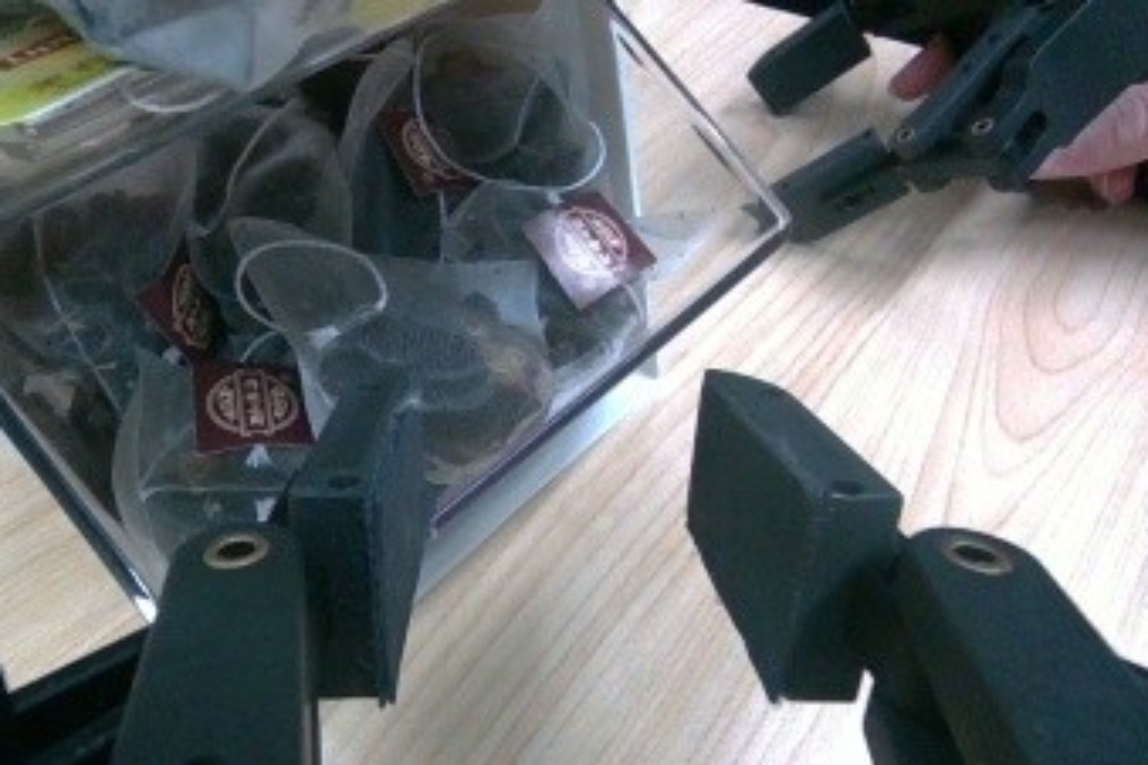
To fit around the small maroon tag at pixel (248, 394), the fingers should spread 1.7 cm.
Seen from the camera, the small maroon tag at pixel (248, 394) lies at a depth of 12.2 cm.
